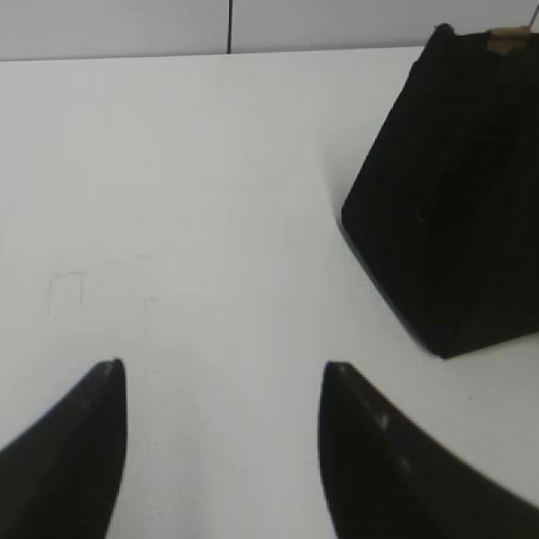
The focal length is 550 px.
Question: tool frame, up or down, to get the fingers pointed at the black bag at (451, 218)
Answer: down

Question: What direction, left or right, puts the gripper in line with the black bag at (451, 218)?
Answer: right

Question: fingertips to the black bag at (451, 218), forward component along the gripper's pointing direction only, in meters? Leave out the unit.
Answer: 0.259

